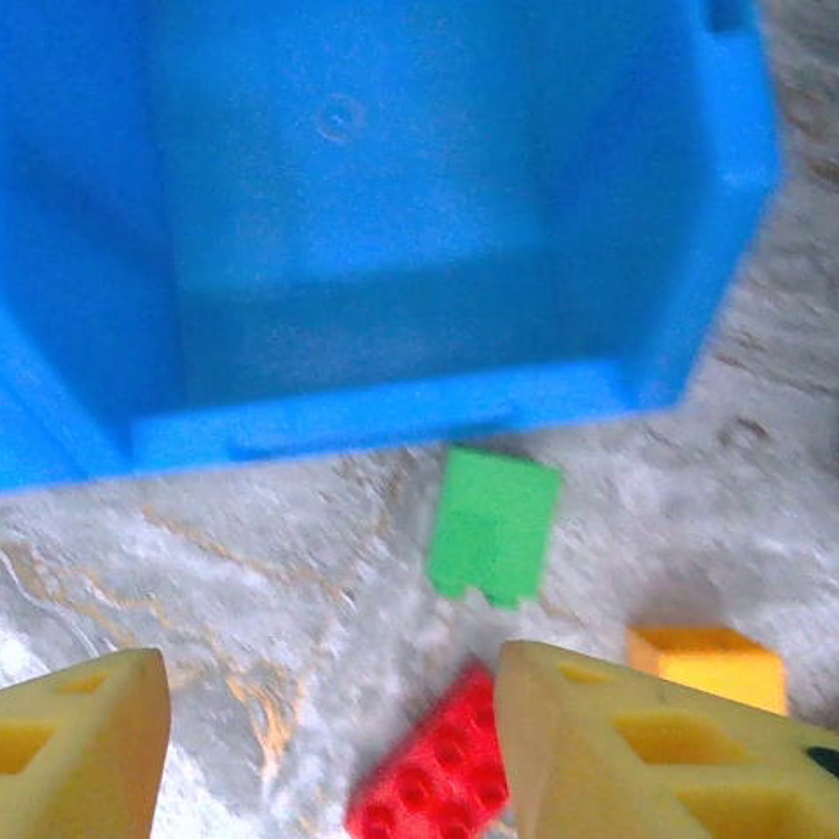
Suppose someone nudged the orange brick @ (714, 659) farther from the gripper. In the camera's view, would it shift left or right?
right
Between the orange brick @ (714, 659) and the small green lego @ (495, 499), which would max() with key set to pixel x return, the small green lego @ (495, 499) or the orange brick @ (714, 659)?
the orange brick
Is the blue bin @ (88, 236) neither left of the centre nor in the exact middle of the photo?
no
